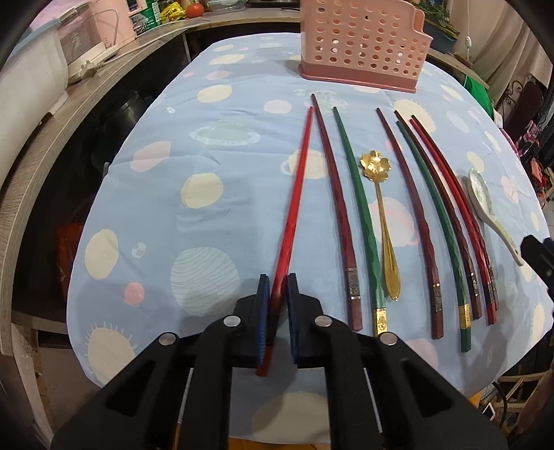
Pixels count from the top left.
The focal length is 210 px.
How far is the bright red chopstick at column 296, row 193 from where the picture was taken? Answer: roughly 15.5cm
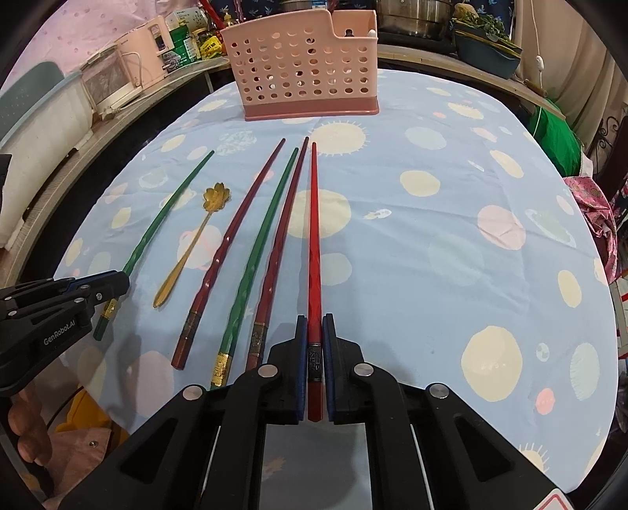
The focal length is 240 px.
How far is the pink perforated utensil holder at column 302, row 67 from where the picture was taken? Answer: roughly 21.5cm
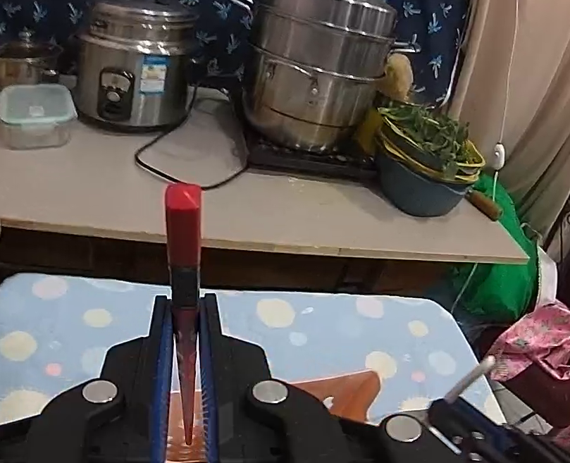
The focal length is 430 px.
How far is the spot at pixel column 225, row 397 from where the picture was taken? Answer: roughly 8.2cm
